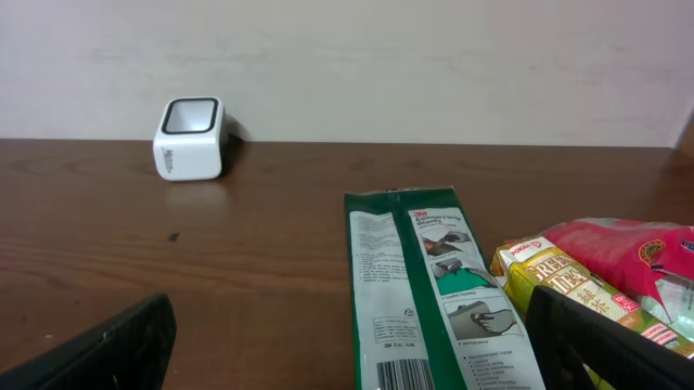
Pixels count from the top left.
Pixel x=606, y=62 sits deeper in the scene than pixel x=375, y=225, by 15.0 centimetres.
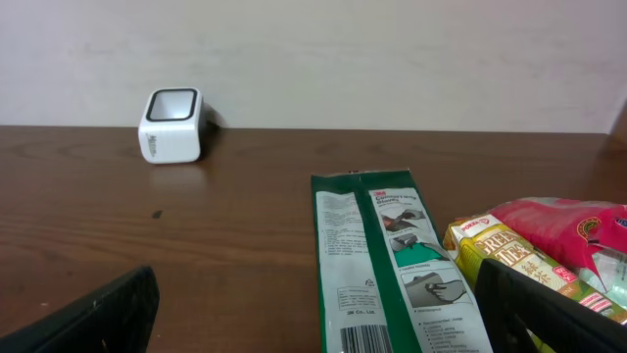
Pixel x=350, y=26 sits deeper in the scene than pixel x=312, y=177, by 7.0 centimetres.
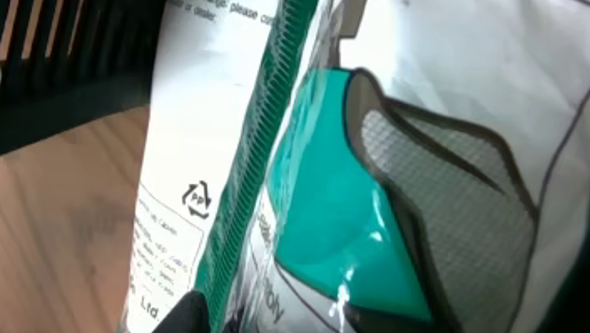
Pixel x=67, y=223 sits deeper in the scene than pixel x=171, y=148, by 8.0 centimetres.
